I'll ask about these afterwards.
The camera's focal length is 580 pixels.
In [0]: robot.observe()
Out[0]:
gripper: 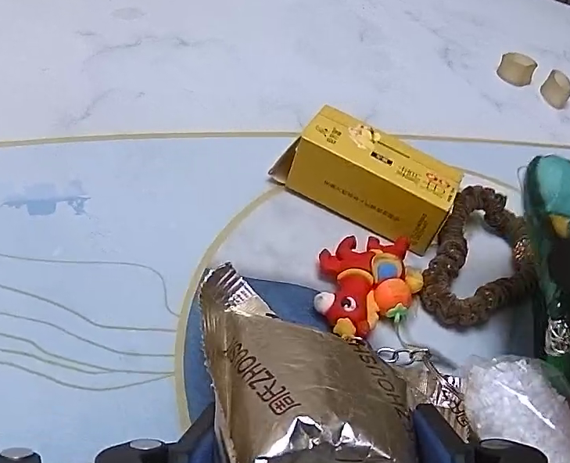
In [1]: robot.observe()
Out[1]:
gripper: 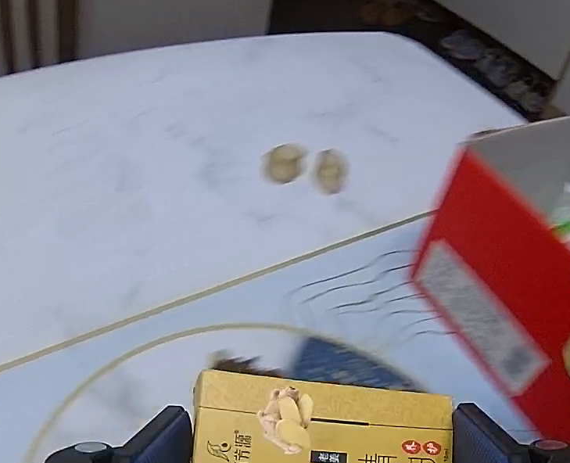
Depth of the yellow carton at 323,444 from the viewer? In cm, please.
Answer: roughly 13.9 cm
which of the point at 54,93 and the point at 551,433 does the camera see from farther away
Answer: the point at 54,93
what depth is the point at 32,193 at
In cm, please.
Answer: roughly 38.9 cm
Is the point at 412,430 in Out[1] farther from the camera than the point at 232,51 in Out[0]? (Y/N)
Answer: N
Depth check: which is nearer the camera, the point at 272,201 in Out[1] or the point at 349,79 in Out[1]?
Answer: the point at 272,201 in Out[1]
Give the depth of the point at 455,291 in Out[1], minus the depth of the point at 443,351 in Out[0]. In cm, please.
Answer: 11.9 cm
